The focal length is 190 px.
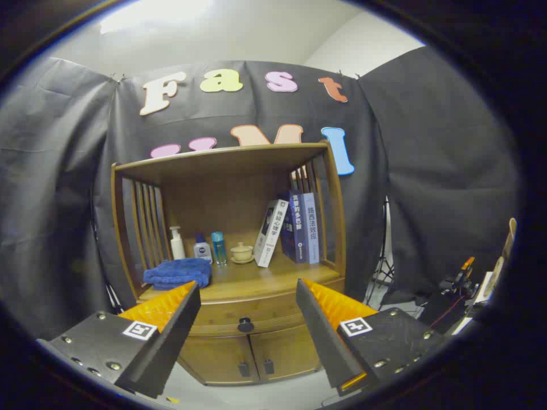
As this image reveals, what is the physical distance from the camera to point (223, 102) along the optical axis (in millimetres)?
810

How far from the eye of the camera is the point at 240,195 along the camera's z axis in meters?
0.755

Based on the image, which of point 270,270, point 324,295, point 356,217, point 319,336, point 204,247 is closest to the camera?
point 319,336

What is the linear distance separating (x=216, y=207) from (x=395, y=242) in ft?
3.691

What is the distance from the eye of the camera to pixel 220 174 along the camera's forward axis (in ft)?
2.106

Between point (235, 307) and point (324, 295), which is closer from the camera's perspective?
point (324, 295)

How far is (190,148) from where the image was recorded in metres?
0.757

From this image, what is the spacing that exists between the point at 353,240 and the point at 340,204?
0.632 metres

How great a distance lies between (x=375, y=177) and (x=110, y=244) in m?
1.474

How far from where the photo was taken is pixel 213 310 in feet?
1.137

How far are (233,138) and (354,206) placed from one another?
0.734 meters

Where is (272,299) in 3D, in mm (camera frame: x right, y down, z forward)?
(3, 249, 382)

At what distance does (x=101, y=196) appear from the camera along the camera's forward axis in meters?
0.574

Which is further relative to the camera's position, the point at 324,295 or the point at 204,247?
the point at 204,247

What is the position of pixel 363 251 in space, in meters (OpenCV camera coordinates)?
(0.550, 0.307, 0.996)

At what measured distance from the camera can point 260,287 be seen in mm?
426

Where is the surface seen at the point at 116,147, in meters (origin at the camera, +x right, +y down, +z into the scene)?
(-0.737, -0.335, 0.618)

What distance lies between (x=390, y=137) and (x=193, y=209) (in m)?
1.288

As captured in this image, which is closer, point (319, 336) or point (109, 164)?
point (319, 336)

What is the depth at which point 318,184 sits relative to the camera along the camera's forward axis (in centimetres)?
54.8

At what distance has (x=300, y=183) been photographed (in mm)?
677

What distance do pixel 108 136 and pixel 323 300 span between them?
3.558 feet

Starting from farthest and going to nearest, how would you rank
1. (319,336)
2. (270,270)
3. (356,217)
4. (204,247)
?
(356,217), (204,247), (270,270), (319,336)
